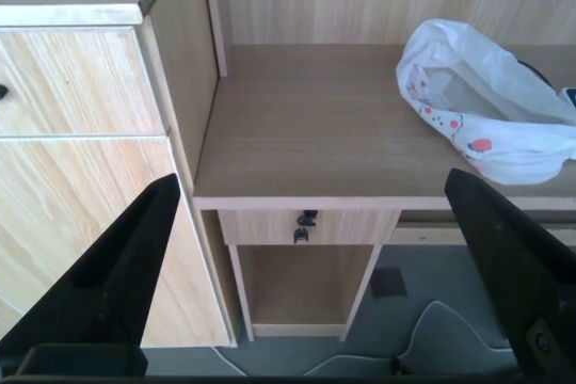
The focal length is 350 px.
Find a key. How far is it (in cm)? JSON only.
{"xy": [305, 222], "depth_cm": 52.8}
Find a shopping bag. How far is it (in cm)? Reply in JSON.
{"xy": [481, 101], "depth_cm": 61.4}
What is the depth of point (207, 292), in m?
0.703
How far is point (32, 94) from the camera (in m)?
0.363
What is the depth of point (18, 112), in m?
0.380
